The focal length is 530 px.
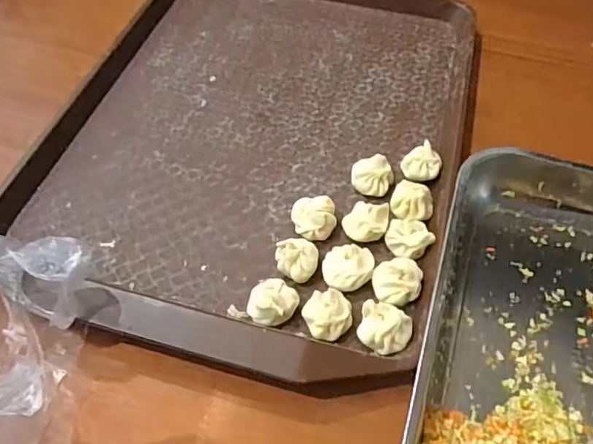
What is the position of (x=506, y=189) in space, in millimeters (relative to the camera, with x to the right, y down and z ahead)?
(149, -23, 380)

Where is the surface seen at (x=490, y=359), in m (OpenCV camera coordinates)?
(0.115, 0.082, 0.318)

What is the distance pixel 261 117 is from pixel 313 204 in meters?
0.111

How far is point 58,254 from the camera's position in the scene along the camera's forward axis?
28.2cm

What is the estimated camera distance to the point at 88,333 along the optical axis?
1.026ft

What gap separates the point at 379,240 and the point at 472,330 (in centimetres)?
8.1

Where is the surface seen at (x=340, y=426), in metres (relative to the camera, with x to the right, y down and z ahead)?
(0.024, 0.113, 0.293)

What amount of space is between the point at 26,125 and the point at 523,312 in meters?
0.411

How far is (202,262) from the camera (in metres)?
0.350

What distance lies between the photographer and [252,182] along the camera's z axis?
0.389 m

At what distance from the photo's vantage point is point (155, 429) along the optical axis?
0.951 ft

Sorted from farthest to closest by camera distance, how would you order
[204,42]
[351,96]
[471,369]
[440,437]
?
[204,42], [351,96], [471,369], [440,437]

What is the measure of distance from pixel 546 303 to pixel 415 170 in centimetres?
12.4

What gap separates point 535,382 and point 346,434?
4.55 inches

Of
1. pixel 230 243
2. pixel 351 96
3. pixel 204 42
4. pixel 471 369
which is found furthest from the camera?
pixel 204 42

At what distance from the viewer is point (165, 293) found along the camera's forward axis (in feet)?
1.101

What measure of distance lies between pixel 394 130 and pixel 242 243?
0.530ft

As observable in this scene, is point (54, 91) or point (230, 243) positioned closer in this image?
point (230, 243)

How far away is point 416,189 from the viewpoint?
36.8 centimetres

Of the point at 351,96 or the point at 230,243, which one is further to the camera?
the point at 351,96

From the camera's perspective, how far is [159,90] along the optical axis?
0.450 metres

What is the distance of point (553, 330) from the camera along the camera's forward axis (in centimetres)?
33.1
